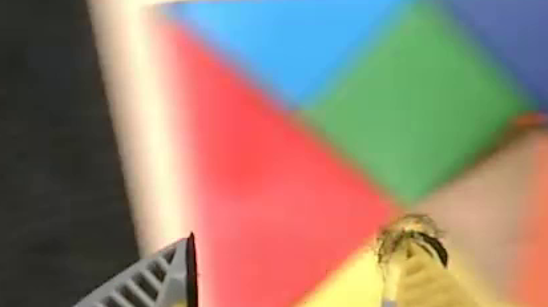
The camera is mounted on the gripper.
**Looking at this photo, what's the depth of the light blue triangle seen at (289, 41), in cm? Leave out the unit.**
12.3

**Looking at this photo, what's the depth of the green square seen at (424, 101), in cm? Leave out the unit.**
12.9

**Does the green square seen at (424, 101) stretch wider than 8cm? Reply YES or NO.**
NO

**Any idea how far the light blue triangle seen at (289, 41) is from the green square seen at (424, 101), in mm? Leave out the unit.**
32

